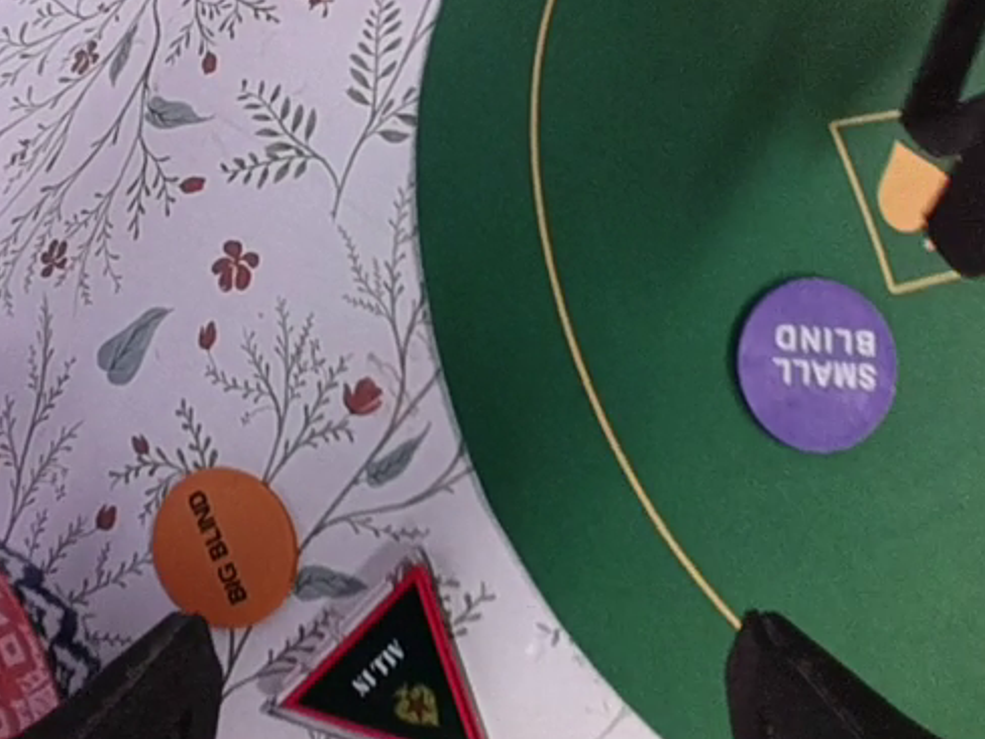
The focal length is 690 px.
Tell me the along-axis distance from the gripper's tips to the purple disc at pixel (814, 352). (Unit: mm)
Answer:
85
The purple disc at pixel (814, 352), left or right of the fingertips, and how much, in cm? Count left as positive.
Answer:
-9.1
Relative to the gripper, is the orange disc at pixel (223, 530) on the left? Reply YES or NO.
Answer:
YES
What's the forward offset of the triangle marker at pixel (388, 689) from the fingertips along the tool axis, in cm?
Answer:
4.3
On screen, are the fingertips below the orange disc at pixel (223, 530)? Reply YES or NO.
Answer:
YES
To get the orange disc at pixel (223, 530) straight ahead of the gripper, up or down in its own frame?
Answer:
down
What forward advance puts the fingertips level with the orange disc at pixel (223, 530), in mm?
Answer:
76
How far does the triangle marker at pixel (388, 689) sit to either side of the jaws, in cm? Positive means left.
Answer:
+2.3
